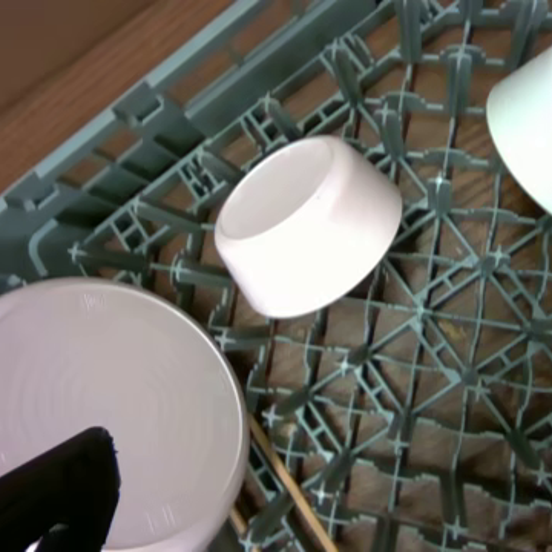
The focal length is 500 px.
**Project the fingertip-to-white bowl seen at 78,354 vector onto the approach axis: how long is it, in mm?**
156mm

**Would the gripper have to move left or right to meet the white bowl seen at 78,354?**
Left

